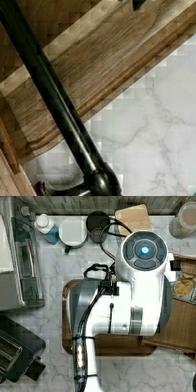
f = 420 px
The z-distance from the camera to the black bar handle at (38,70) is 37.4 cm.
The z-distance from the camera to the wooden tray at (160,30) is 45.1 cm.
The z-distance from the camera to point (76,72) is 44.5 cm.
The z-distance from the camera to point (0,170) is 41.6 cm.
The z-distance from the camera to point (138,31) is 45.0 cm.
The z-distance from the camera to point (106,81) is 44.7 cm.
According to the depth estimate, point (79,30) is 44.6 cm from the camera.
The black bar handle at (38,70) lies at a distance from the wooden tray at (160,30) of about 15.0 cm.
